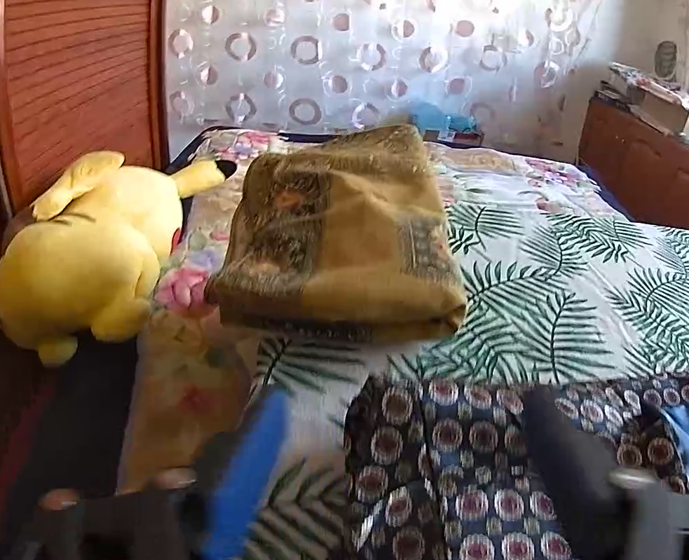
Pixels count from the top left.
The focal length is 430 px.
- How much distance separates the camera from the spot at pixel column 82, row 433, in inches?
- Around 18.1 in.
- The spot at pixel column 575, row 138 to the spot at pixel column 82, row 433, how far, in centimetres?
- Around 256.5 cm.
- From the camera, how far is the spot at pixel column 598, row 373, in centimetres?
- Around 27.6 cm.
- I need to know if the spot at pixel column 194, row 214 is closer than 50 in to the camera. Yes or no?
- Yes.
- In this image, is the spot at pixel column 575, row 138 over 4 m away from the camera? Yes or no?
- No.
